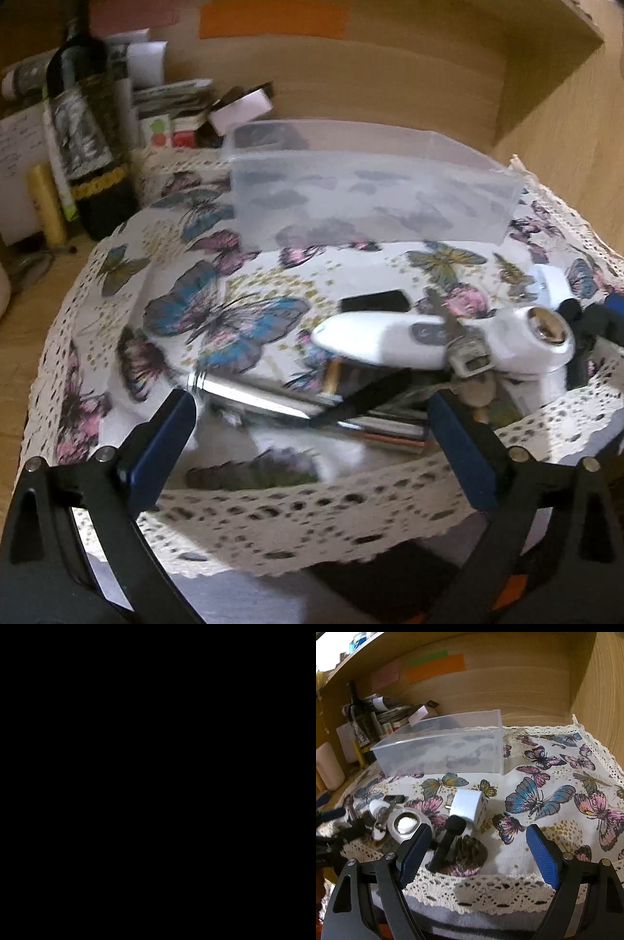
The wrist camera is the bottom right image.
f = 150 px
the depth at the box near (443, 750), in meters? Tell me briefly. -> Along the camera's viewing axis, the box near (443, 750) is 0.226 meters out.
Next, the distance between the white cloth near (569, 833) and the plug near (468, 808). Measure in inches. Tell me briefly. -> As the crow flies, the white cloth near (569, 833) to the plug near (468, 808) is 4.2 inches.
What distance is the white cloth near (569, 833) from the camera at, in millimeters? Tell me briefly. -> The camera is separated from the white cloth near (569, 833) by 115 millimeters.
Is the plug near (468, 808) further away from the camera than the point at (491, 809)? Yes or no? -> no
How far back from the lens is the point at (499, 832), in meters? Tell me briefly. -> The range from the camera to the point at (499, 832) is 0.149 meters.
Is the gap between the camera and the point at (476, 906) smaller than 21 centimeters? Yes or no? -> yes
